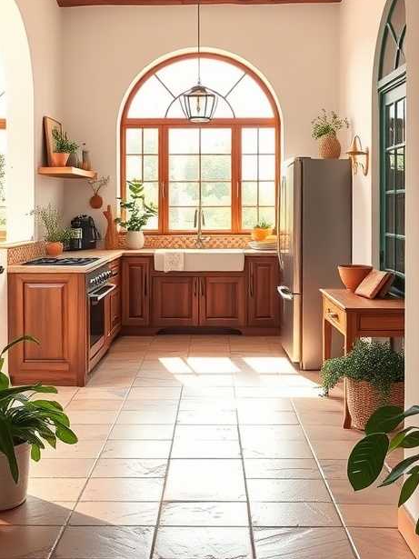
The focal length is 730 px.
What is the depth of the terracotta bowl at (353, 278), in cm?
482.4
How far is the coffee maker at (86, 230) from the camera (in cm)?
700.4
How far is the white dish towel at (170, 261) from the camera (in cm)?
671.5
